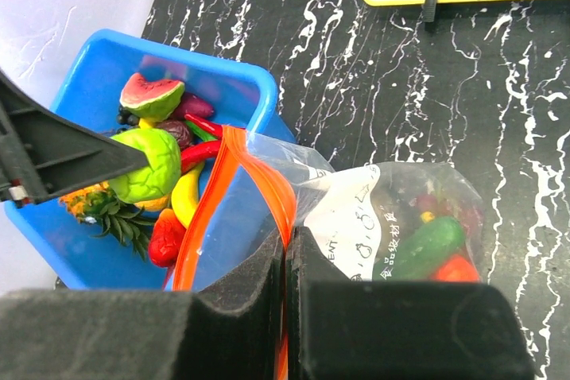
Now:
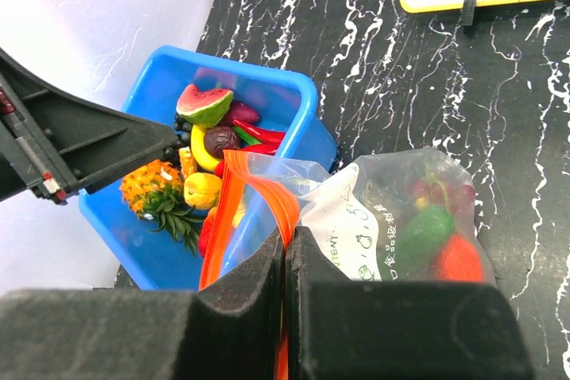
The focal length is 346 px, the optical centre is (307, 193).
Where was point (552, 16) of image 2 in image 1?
[509, 16]
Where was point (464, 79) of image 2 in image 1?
[426, 77]
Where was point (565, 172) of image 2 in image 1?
[523, 173]
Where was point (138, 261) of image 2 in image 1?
[78, 270]
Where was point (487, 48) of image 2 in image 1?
[448, 45]
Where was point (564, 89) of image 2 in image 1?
[520, 90]
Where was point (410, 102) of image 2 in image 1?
[372, 98]
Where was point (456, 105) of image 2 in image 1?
[418, 103]
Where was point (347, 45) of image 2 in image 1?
[307, 37]
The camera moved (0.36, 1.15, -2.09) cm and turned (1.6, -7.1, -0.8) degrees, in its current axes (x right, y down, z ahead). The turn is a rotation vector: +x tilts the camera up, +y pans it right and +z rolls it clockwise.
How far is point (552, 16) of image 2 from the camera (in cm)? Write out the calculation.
Match in image 1: (509, 16)
Lens distortion: small
Corrected for the turn = (509, 16) rotated by (-1.6, 7.1, 0.8) degrees = (570, 17)
Parallax in x = 570 - 552 = 18 px
Pixels from centre = 570 - 307 = 263 px
Depth = (focal length * move right - pixels from centre * move ahead) / parallax = (346 * 0.36 - 263 * (-2.09)) / 18 = (124.56 - (-549.67)) / 18 = 674.23 / 18 = 37.5 cm
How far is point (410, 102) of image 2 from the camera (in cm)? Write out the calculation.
Match in image 1: (372, 98)
Lens distortion: small
Corrected for the turn = (372, 98) rotated by (-1.6, 7.1, 0.8) degrees = (418, 107)
Parallax in x = 418 - 410 = 8 px, too small to triangulate
Depth: about 43.1 cm
